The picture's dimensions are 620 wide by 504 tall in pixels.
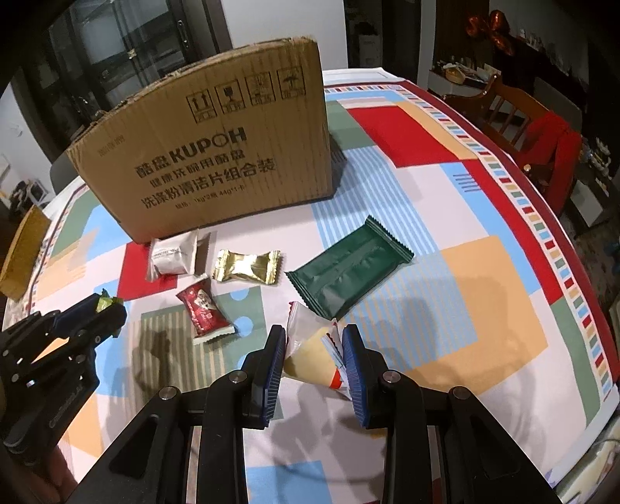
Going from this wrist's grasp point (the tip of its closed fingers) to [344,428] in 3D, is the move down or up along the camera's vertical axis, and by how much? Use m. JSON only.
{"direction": "down", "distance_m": 0.073}

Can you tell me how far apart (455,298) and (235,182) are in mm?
209

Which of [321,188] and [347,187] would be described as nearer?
[321,188]

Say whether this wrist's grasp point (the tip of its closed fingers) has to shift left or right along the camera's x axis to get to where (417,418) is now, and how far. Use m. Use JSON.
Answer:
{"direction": "right", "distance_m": 0.029}

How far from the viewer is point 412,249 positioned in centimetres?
19.6

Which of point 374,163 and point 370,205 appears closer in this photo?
point 370,205

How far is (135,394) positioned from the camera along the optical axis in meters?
0.152

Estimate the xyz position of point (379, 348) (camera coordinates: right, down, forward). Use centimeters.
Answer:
(4.8, 5.8, 16.0)

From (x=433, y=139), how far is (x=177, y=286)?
37.3 cm

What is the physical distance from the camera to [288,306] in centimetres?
18.3

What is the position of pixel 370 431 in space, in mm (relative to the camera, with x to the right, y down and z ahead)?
(39, 112, 132)

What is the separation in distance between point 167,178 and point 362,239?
17.6 centimetres

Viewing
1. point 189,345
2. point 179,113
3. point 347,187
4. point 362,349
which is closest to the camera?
point 362,349

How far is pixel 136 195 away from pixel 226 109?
0.120m

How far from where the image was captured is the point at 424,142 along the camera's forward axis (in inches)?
10.82

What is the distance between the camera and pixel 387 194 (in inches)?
9.09

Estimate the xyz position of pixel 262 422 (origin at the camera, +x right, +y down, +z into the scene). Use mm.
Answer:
(-16, 49, 63)

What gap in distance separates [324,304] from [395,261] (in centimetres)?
6.5

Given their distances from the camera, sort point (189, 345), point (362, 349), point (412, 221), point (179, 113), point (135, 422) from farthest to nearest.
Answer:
point (412, 221) → point (189, 345) → point (179, 113) → point (362, 349) → point (135, 422)

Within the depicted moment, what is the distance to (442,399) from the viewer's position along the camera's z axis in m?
0.064

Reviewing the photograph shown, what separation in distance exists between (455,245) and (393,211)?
6.9cm

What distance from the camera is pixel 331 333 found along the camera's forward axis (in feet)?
0.398

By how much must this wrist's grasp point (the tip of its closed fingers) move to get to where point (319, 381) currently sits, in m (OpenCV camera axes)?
(0.002, 0.021, -0.019)

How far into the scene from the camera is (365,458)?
0.399 feet

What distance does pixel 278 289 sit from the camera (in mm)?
191

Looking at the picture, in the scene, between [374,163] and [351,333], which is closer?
[351,333]

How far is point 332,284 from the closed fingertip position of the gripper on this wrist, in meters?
0.056
